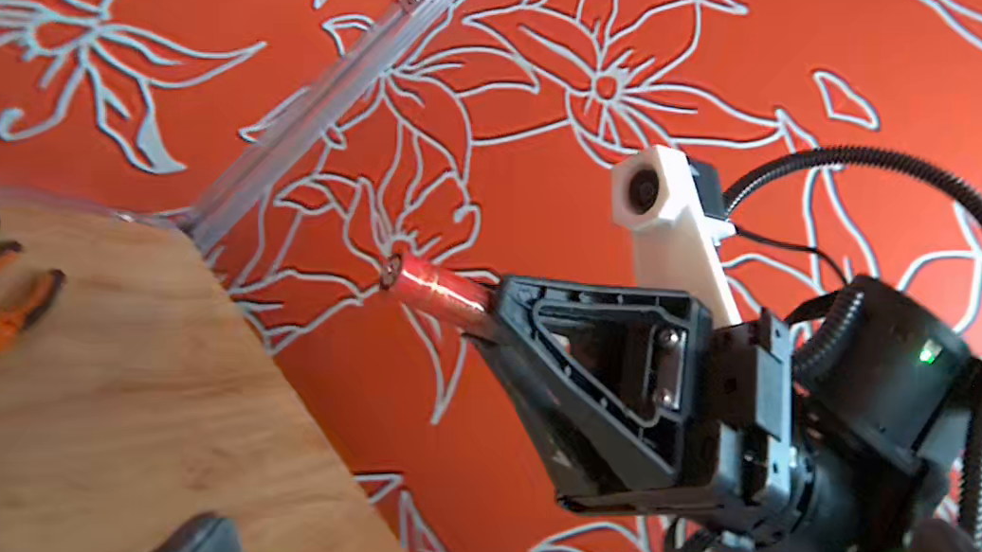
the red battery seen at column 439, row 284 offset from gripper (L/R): left: 5.0 centimeters
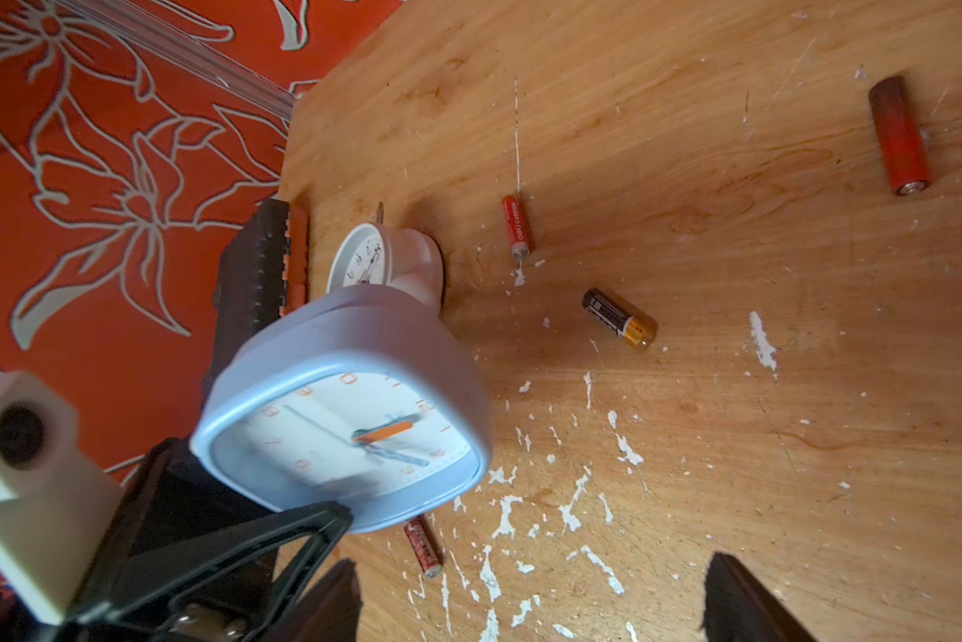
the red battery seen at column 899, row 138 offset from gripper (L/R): right: 15.2 centimeters
